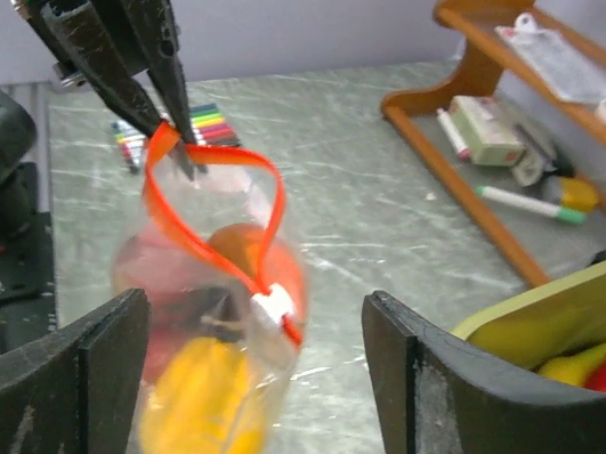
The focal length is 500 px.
(1) If you measured straight from the spot at pixel (475, 202) to the spot at pixel (207, 114) with a ruler, what would you get? Use a full sentence.
Solution: As the crow flies, the spot at pixel (475, 202) to the spot at pixel (207, 114) is 35.9 cm.
(2) What is the Euclidean distance between the spot at pixel (228, 90) and the spot at pixel (215, 10)? Use a full sentence.
Solution: Between the spot at pixel (228, 90) and the spot at pixel (215, 10), the distance is 11.1 cm.
(3) Give me the range from the camera to the spot at pixel (556, 315). Use a full sentence.
Solution: Along the camera's viewing axis, the spot at pixel (556, 315) is 32.5 cm out.
(4) What's the distance between the spot at pixel (556, 315) and the spot at pixel (482, 273)? Use a full sentence.
Solution: distance from the spot at pixel (556, 315) to the spot at pixel (482, 273) is roughly 21.3 cm
(5) distance camera the spot at pixel (228, 90)
Use a full sentence.
Solution: From the lens, the spot at pixel (228, 90) is about 73.9 cm away.
(6) Between the spot at pixel (215, 10) and the spot at pixel (482, 273), which is at greater depth? Use a full sentence.
Solution: Between the spot at pixel (215, 10) and the spot at pixel (482, 273), the one lying at greater depth is the spot at pixel (215, 10).
(7) Which one's nearer, the spot at pixel (207, 114) or the spot at pixel (137, 444)? Use a full sentence.
Solution: From the camera's viewpoint, the closer of the spot at pixel (207, 114) and the spot at pixel (137, 444) is the spot at pixel (137, 444).
